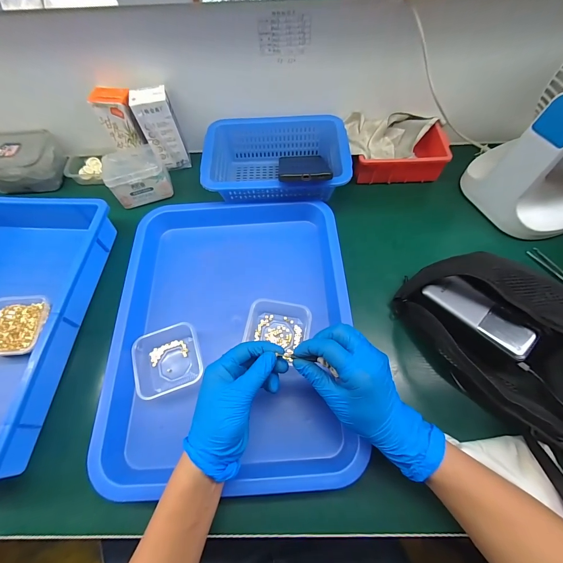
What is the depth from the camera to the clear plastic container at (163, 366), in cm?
37.9
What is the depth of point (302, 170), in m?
0.471
